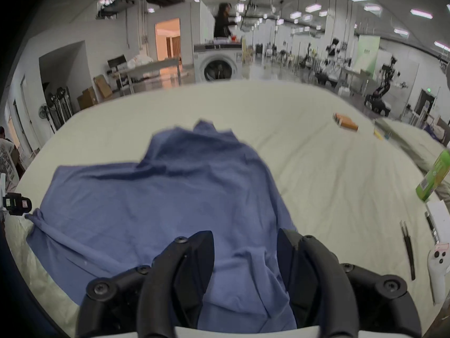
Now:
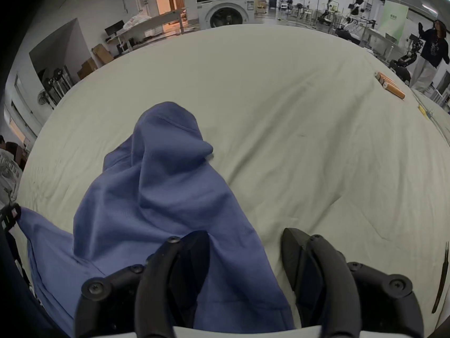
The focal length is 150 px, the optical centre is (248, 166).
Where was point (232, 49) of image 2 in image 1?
[226, 107]
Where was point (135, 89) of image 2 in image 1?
[159, 129]
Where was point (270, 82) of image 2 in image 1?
[251, 132]
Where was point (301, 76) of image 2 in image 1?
[271, 127]
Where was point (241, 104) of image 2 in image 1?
hidden
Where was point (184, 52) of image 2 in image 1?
[191, 106]
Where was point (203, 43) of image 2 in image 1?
[204, 99]
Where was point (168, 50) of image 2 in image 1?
[177, 101]
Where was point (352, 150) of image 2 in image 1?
[298, 166]
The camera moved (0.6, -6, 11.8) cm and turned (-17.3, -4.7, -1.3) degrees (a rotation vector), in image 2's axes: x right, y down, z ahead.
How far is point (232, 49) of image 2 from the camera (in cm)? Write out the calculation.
Same point in image 1: (226, 107)
Lens distortion: too large to triangulate
Depth ≈ 27.2 cm
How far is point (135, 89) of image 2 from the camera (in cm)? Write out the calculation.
Same point in image 1: (159, 129)
Lens distortion: too large to triangulate
Depth ≈ 21.4 cm
